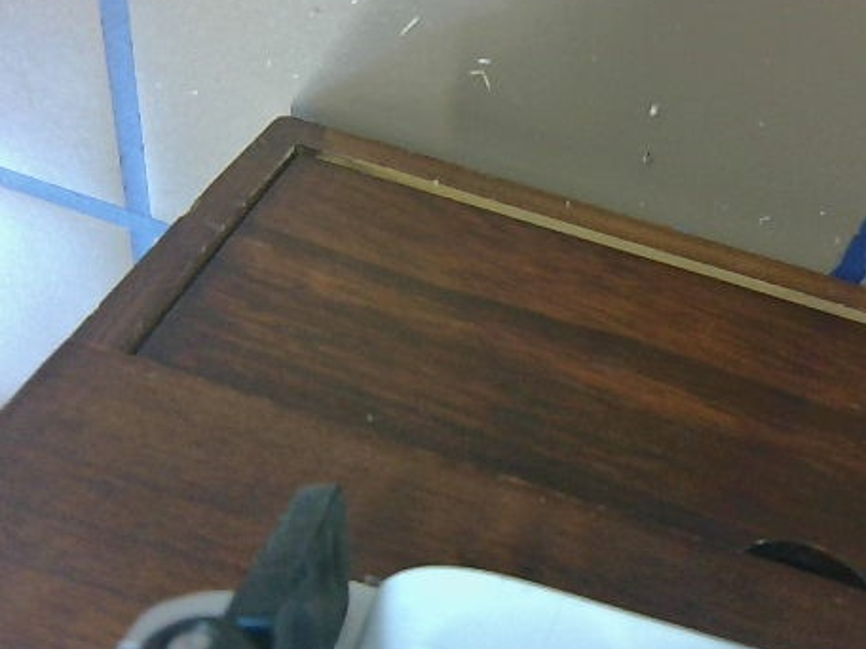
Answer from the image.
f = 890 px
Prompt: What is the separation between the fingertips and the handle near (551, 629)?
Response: Estimated at 2.5 cm.

